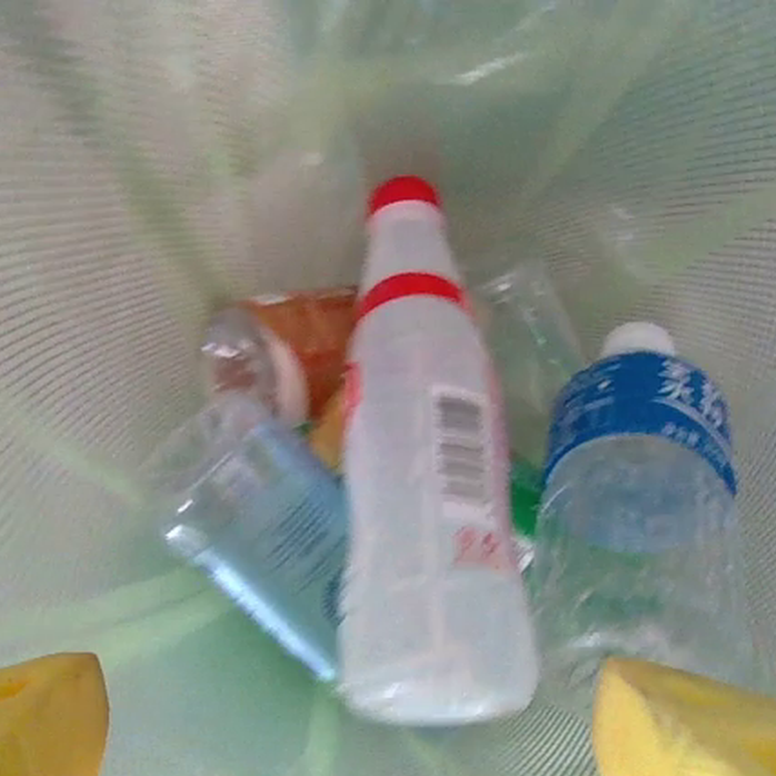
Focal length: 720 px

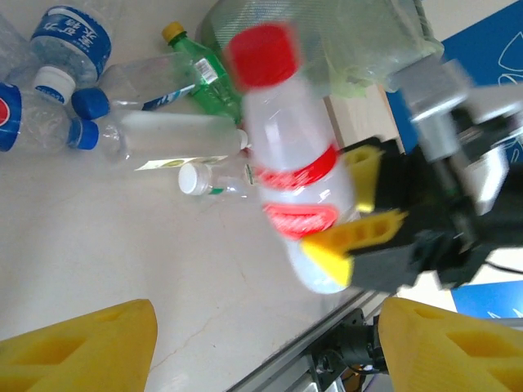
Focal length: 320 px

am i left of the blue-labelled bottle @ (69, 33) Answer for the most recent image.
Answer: no
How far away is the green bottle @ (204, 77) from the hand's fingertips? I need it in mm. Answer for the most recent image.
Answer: 401 mm
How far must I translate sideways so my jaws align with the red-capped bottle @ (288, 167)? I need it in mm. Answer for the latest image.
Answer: 12 mm right
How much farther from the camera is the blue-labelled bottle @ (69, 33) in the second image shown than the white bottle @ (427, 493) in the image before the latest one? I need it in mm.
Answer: 93 mm
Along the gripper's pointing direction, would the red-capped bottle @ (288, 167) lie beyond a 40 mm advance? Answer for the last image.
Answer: yes
